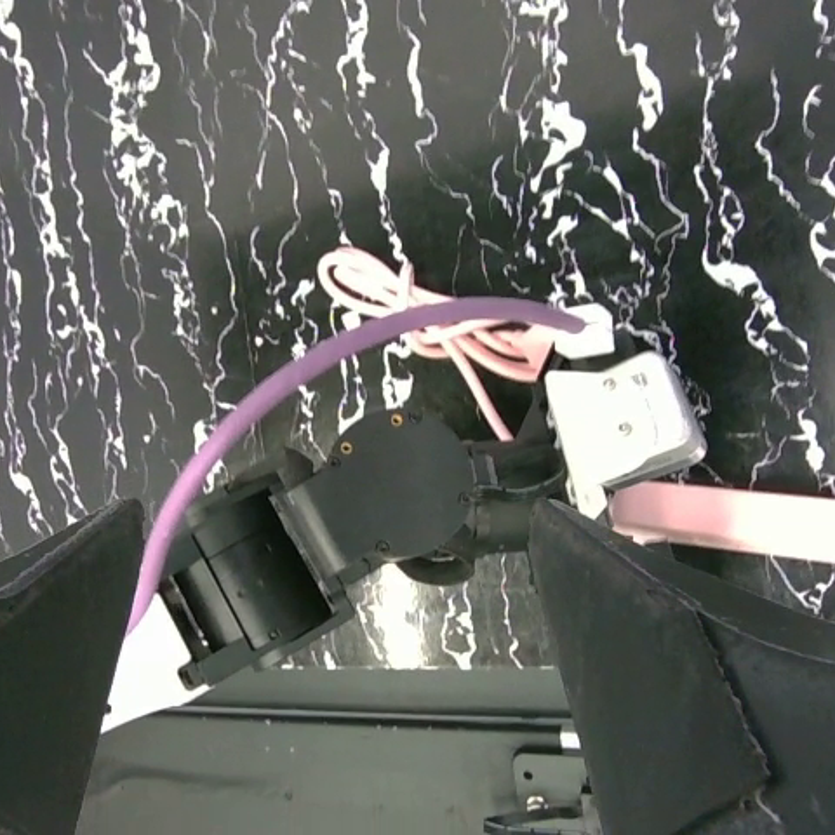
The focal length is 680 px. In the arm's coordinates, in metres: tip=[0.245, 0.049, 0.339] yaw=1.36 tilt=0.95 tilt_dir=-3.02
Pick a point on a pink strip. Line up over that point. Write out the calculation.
Pink strip: at (814, 529)
Going straight down, the gripper lands at: (547, 457)
Gap right in the image ~ 0.142 m
Gap up in the image ~ -0.037 m
Image right, in the arm's axes = (cos(yaw), sin(yaw)) = (cos(1.36), sin(1.36)) = (0.209, 0.978)
Image up, in the arm's axes = (-sin(yaw), cos(yaw)) = (-0.978, 0.209)
Move = gap right * image right + gap up * image up = 0.142 * (0.209, 0.978) + (-0.037) * (-0.978, 0.209) = (0.066, 0.131) m
Goal = tip + move = (0.245, 0.049) + (0.066, 0.131) = (0.311, 0.180) m
Length of the move = sqrt(0.066**2 + 0.131**2) = 0.147 m
Lined up already (within 0.02 m)? 0.147 >= 0.02, so no
